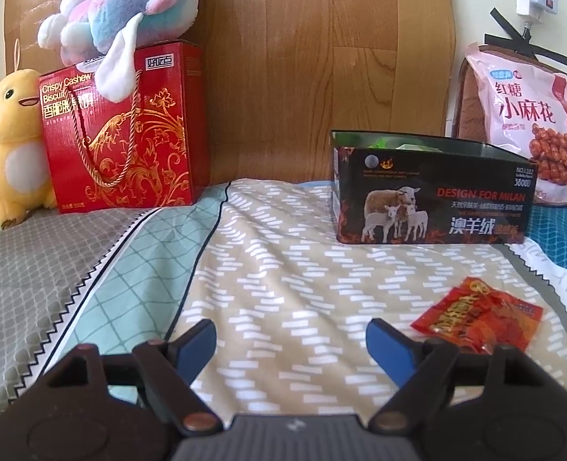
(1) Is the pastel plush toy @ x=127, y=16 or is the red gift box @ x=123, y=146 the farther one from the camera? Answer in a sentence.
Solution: I'd go with the red gift box.
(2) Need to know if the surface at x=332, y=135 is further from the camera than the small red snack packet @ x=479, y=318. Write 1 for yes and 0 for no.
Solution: 1
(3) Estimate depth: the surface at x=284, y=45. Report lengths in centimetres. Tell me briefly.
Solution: Looks like 38.8 cm.
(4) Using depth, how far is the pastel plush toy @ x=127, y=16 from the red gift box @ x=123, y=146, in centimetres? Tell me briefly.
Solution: approx 15.6 cm
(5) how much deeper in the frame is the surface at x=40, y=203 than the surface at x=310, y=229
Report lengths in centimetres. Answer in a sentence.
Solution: The surface at x=40, y=203 is 7.9 cm farther back.
